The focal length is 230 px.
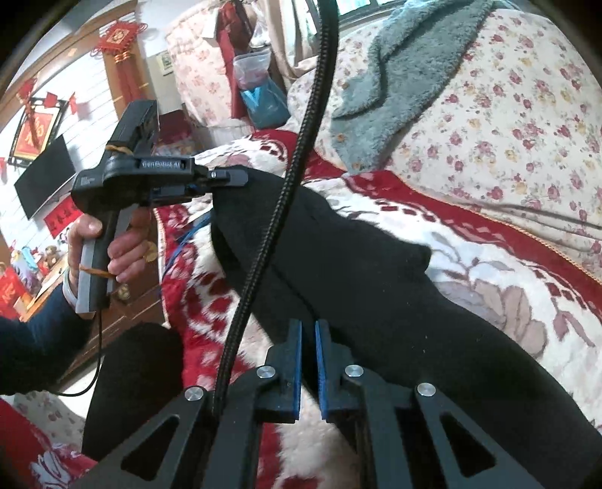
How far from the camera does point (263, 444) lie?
0.121m

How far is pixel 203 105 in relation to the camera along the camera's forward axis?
126.1 centimetres

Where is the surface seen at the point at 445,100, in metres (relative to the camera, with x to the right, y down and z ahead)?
(0.306, -0.357, 0.332)

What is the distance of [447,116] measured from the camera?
33.7 cm

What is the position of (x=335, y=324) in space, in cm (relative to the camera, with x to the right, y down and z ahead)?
(2.0, 3.5, 13.8)

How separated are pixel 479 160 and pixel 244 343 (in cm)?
46.9

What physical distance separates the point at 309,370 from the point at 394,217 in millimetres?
266

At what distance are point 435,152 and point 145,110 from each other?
0.486 m

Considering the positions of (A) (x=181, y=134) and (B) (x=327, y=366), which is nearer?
(B) (x=327, y=366)

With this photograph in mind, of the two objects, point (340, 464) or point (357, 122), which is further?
point (357, 122)

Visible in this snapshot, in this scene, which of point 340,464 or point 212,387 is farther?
point 212,387

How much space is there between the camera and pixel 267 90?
89.8cm

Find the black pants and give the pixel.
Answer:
(368,286)

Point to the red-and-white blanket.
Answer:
[508, 301]

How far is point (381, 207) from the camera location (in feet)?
1.141

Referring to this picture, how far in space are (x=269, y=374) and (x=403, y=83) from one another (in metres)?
0.625

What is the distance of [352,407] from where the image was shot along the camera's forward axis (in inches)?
2.52

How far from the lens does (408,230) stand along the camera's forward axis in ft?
0.917

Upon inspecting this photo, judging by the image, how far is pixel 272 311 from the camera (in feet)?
0.491
